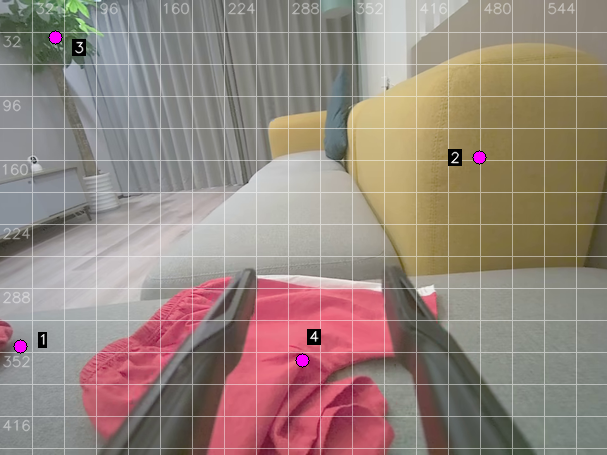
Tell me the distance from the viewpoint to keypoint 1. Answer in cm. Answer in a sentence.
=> I'd say 38.3 cm.
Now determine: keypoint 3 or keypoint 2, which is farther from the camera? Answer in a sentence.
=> It would be keypoint 3.
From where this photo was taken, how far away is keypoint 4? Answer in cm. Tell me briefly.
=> 24.0 cm, roughly.
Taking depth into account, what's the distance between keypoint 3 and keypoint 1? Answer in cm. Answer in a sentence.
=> That's roughly 347.5 cm.
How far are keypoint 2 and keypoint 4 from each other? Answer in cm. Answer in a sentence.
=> I'd say 41.8 cm.
